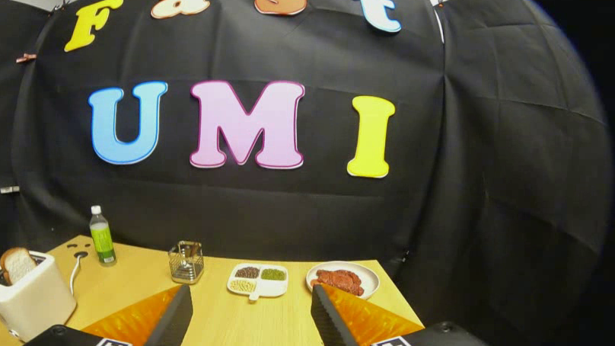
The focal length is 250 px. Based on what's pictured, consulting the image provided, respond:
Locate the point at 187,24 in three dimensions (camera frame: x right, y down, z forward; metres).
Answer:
(-0.398, -0.644, 0.688)

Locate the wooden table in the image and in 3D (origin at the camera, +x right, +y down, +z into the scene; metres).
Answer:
(220, 338), at (-0.152, 0.373, 0.363)

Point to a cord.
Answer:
(73, 274)

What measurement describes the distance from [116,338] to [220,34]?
0.941 metres

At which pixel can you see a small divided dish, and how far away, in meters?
(258, 280), 0.583 meters

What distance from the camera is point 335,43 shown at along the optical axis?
2.566 ft

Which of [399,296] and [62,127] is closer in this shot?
[399,296]

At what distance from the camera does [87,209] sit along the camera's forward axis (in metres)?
0.707

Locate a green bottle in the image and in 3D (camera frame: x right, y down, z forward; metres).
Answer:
(101,236), at (-0.593, 0.211, 0.525)

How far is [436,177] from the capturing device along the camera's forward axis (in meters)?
0.892

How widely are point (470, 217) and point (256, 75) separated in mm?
952

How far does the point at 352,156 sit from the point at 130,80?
0.847 metres

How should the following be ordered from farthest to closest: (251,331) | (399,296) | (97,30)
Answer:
(97,30)
(399,296)
(251,331)

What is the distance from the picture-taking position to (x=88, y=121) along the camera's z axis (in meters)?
0.664

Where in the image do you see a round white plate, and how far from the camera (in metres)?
(364,272), 0.652 metres

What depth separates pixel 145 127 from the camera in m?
0.702

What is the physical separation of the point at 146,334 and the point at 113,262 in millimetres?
749

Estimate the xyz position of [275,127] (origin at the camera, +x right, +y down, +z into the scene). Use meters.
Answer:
(-0.095, -0.164, 0.767)

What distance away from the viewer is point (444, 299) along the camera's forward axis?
787mm

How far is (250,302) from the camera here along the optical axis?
0.504m

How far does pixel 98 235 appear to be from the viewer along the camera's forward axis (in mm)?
519

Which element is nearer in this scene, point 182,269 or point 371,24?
point 182,269

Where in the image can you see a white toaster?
(27, 299)
